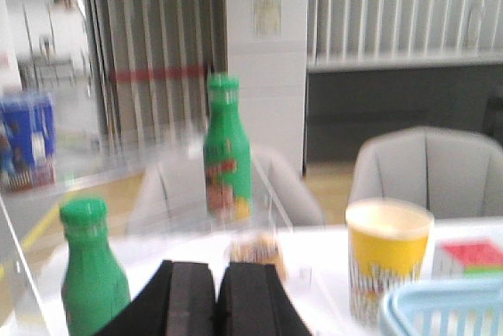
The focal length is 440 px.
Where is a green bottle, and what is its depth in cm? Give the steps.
Location: (96, 287)
Edges: (65, 274), (118, 264)
Apparent size = √((118 − 65)² + (274 − 264)²) = 54 px
Actual size ≈ 5.0 cm
Distance = focal length × actual size / apparent size = 440 × 5.0 / 54 = 40.7 cm
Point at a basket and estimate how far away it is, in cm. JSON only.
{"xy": [442, 327], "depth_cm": 46.7}
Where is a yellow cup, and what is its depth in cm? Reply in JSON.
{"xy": [389, 236], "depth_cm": 59.8}
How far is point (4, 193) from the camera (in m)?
0.498
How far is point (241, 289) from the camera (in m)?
0.098
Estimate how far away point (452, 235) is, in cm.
95.1
